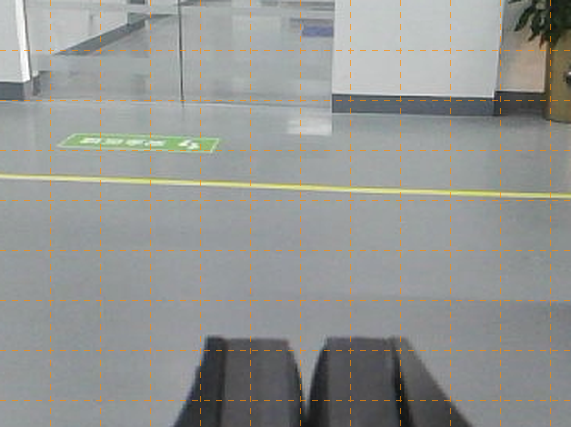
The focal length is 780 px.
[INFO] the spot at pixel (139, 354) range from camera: 1.9 m.
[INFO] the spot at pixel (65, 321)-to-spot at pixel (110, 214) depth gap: 0.8 m.
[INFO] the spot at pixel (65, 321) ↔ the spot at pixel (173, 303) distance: 0.3 m.
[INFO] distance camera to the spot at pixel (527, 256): 2.5 m.
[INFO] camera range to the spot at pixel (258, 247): 2.5 m.
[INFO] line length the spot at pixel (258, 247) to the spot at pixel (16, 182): 1.2 m.
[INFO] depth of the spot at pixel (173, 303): 2.2 m.
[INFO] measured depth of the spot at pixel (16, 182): 3.2 m.
